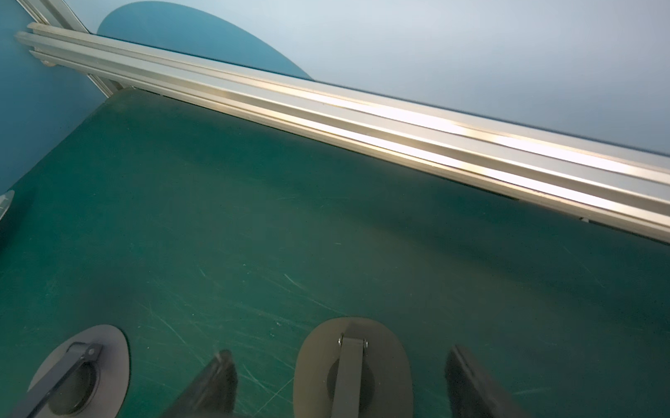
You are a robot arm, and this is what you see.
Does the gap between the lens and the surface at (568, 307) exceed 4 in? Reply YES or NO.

YES

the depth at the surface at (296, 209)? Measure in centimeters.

27.2

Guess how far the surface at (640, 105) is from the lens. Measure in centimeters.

16.3

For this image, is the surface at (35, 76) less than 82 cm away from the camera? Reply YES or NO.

YES

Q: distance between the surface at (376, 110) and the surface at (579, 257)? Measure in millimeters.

188

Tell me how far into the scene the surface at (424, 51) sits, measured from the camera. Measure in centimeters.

19.5

